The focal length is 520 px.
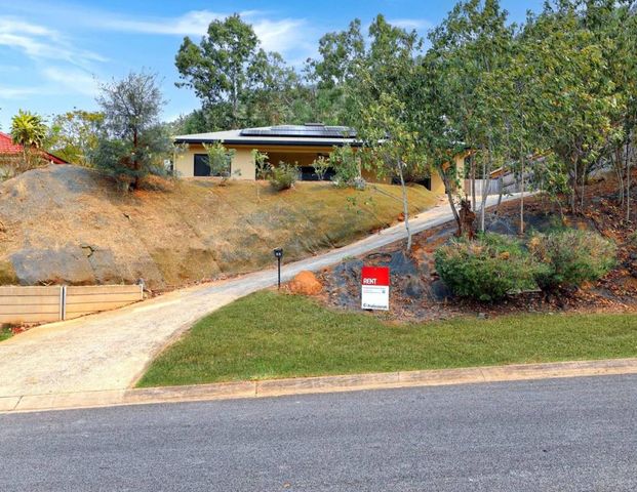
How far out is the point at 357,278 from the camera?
12070 millimetres

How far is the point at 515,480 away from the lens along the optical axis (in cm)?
416

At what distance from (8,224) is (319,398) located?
11.2 meters

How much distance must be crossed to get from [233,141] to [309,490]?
2267cm

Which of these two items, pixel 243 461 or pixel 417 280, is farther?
pixel 417 280

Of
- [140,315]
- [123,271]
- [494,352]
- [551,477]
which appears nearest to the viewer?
[551,477]

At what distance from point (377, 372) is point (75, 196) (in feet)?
38.4

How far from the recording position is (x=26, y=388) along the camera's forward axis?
7.57 meters

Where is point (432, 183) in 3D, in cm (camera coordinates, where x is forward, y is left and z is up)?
(2689, -584, 318)

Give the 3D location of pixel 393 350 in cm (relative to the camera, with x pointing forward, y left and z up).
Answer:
(853, -122, -169)

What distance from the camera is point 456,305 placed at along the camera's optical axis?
10.7 m

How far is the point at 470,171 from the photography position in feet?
46.3

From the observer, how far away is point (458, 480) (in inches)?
165

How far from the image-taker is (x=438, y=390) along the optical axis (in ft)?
22.6

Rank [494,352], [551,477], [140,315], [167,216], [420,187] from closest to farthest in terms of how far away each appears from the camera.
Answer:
1. [551,477]
2. [494,352]
3. [140,315]
4. [167,216]
5. [420,187]

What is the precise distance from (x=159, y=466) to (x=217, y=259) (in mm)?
10870

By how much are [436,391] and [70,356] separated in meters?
6.12

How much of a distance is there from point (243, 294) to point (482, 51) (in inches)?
315

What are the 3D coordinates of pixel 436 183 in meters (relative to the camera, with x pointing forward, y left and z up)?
(27.00, -6.07, 3.20)

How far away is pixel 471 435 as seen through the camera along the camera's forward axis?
5.15 meters

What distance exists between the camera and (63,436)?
567cm

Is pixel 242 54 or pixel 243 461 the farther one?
pixel 242 54
